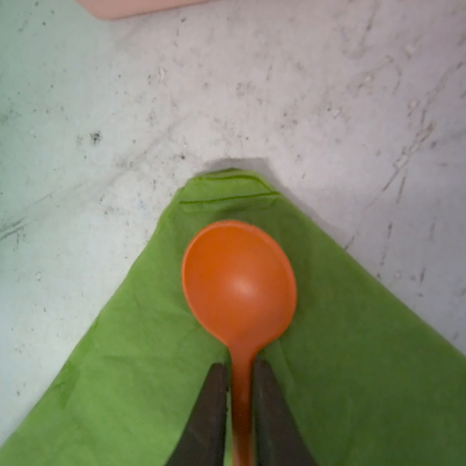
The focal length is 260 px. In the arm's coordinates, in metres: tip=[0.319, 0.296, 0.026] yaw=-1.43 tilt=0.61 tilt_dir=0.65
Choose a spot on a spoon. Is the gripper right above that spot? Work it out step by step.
Spoon: pixel (238, 272)
Where the gripper would land: (235, 375)
Error right in the image ~ 0.003 m
Error up in the image ~ 0.036 m
Image right, in the arm's axes = (cos(yaw), sin(yaw)) = (cos(-1.43), sin(-1.43)) = (0.140, -0.990)
Image up, in the arm's axes = (-sin(yaw), cos(yaw)) = (0.990, 0.140)
Move = error right * image right + error up * image up = 0.003 * (0.140, -0.990) + 0.036 * (0.990, 0.140) = (0.036, 0.002) m
Goal = tip + move = (0.319, 0.296) + (0.036, 0.002) = (0.355, 0.298) m
Length of the move = sqrt(0.036**2 + 0.002**2) = 0.036 m
Lined up (within 0.02 m)? 0.036 >= 0.02, so no
